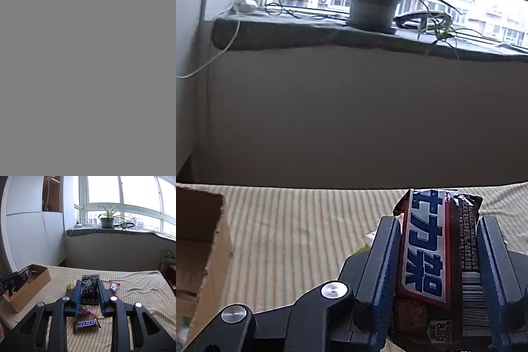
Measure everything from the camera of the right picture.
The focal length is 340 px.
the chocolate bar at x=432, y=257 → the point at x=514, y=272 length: 0.03 metres
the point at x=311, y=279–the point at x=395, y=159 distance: 0.65 metres
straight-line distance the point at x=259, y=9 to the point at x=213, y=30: 0.36 metres
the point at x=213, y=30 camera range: 0.71 metres
